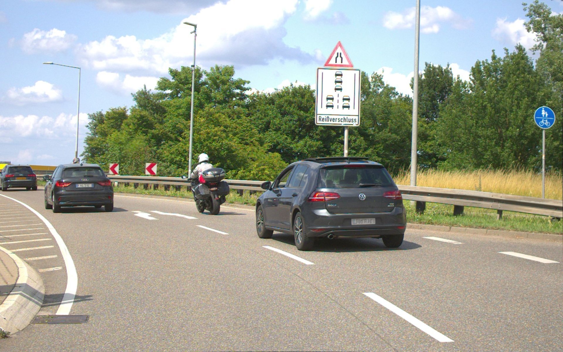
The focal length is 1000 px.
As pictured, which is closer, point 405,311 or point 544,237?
point 405,311

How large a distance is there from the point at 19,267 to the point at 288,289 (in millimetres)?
3586

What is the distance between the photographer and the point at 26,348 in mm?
8093

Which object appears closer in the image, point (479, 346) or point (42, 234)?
point (479, 346)

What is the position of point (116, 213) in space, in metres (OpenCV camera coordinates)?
(-4.46, 1.13, 27.46)

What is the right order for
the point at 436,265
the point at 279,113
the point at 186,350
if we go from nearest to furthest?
the point at 186,350, the point at 436,265, the point at 279,113

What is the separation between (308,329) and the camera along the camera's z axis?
8.96 m

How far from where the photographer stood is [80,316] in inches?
384

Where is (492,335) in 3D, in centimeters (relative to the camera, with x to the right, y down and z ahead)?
(183, 139, 865)

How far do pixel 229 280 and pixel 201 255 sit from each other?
3065 mm

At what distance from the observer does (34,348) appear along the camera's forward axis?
8030 mm

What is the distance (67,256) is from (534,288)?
293 inches

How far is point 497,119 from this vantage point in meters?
69.6

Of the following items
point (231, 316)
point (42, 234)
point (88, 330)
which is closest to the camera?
point (88, 330)

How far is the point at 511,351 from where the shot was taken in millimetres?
8026

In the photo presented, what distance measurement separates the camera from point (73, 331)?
8.89m

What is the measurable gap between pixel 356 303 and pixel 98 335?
3056 mm

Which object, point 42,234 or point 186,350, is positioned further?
point 42,234

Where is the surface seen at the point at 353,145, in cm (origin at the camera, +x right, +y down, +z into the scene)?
(518, -186, 7081)

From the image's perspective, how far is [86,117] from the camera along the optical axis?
72.7 metres

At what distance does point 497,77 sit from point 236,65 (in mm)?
19248

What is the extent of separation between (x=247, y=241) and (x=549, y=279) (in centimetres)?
675

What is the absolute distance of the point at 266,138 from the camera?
68584mm
